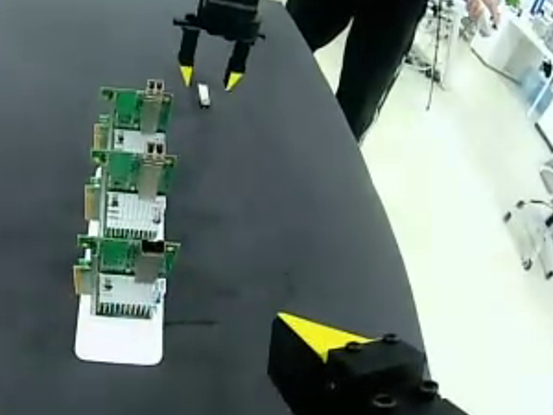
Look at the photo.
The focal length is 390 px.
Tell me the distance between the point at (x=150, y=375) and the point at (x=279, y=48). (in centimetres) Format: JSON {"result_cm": 63.1}
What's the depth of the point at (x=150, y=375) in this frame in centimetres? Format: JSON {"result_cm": 31.5}
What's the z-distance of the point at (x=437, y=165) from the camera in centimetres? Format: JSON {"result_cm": 217.7}
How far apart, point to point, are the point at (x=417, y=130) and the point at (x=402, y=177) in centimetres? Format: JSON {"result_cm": 53.1}
